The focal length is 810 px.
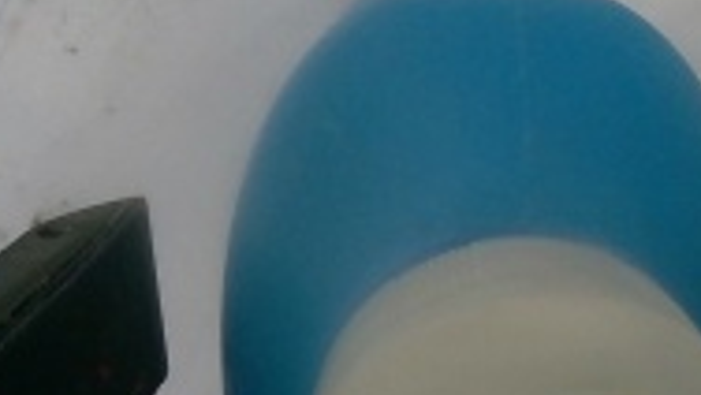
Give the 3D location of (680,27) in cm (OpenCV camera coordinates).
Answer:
(9.2, -4.7, 21.5)

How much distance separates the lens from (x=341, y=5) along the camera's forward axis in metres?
0.220

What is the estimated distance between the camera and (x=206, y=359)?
24.5cm

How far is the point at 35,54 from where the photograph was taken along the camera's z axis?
0.226m

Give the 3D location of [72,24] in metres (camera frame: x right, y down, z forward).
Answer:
(-0.073, -0.046, 0.223)

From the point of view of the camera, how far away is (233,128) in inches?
9.06

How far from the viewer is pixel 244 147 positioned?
23.2 centimetres

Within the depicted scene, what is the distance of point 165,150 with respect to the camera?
23.2 centimetres

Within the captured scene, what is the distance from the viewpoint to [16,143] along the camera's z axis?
0.761 feet

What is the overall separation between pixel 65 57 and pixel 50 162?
2.9cm

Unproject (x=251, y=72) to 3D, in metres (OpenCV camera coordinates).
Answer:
(-0.026, -0.034, 0.226)

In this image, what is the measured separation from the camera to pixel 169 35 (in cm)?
22.4

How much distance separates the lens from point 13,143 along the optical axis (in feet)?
0.761
